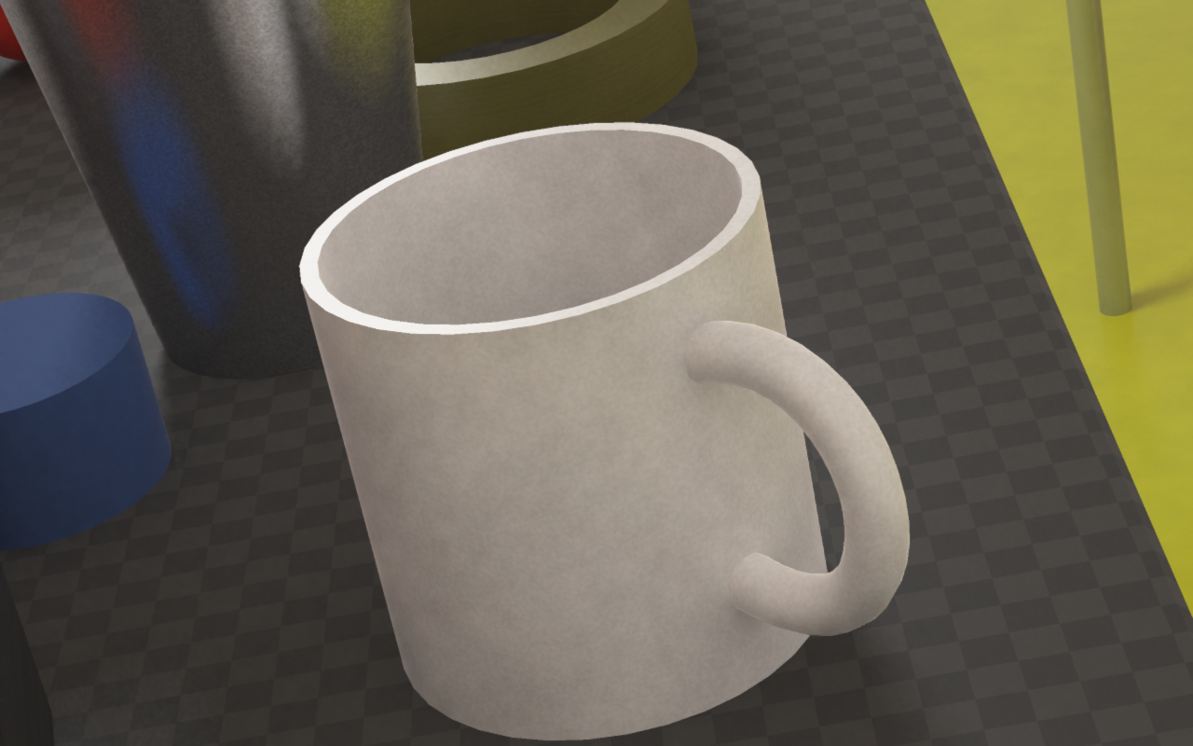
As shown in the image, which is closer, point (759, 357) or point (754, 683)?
point (759, 357)

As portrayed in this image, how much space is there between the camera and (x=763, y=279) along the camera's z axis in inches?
16.90

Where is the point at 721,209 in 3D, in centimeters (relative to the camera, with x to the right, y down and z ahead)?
(2.2, -2.8, 45.6)

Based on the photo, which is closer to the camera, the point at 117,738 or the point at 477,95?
the point at 117,738

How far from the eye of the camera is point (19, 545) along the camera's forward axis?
0.533m

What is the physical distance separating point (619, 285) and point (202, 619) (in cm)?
10.1

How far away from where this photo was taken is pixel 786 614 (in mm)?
425

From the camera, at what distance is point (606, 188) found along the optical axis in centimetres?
47.2

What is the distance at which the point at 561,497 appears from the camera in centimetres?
41.8

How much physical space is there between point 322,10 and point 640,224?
104mm

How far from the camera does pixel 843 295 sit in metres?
0.564

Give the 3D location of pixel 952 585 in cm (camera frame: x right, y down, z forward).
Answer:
(6.2, 3.7, 46.0)

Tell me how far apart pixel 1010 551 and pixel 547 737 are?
9.0 cm

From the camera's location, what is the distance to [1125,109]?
2651 mm

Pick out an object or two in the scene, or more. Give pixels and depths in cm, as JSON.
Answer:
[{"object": "mug", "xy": [593, 433], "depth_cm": 41.3}]

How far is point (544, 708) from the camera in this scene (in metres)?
0.438

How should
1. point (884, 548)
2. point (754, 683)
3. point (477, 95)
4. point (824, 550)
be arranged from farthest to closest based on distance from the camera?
point (477, 95), point (824, 550), point (754, 683), point (884, 548)

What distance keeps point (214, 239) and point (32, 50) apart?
0.178ft
